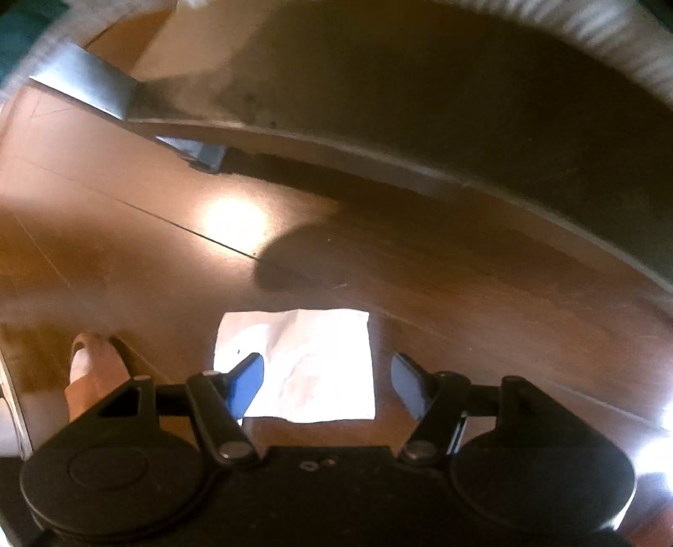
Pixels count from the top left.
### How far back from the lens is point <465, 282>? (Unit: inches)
8 in.

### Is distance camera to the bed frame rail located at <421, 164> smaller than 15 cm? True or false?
True.

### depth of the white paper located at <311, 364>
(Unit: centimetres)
22 cm.

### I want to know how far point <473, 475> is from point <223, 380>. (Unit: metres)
0.08 m.

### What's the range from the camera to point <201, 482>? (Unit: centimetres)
4 cm.

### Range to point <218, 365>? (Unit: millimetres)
240 mm.

